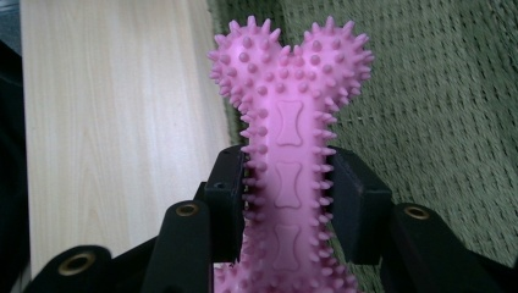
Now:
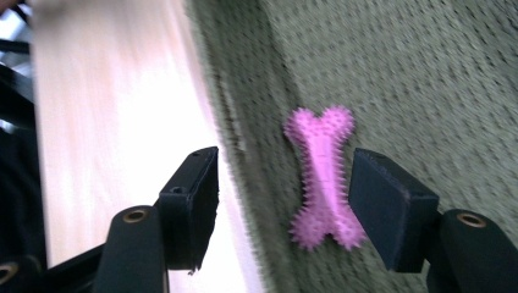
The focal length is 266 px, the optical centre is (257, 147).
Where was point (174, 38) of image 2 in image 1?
[181, 13]
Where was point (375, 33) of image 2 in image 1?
[385, 48]
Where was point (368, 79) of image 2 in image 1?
[371, 93]
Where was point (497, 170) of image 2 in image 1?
[470, 198]
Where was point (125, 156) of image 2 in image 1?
[117, 131]
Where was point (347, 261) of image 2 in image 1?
hidden
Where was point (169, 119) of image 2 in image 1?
[167, 99]
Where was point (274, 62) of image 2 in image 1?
hidden
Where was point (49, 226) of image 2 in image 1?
[31, 191]
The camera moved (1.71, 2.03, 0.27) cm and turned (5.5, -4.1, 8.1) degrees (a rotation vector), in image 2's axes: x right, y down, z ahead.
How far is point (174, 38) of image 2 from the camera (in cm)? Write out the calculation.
Same point in image 1: (181, 13)
Lens distortion: small
With the camera's turn undone = (181, 13) rotated by (-5.5, 4.1, -8.1) degrees = (189, 56)
Parallax in y = 56 - 38 = 18 px
Pixels from centre = 56 - 147 = -91 px
Depth = (focal length * move down - pixels from centre * move ahead) / parallax = (266 * 2.03 - (-91) * 0.27) / 18 = (539.98 - (-24.57)) / 18 = 564.55 / 18 = 31.4 cm
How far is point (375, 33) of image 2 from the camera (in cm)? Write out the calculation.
Same point in image 1: (385, 48)
Lens distortion: small
With the camera's turn undone = (385, 48) rotated by (-5.5, 4.1, -8.1) degrees = (391, 55)
Parallax in y = 55 - 33 = 22 px
Pixels from centre = 55 - 147 = -92 px
Depth = (focal length * move down - pixels from centre * move ahead) / parallax = (266 * 2.03 - (-92) * 0.27) / 22 = (539.98 - (-24.84)) / 22 = 564.82 / 22 = 25.7 cm
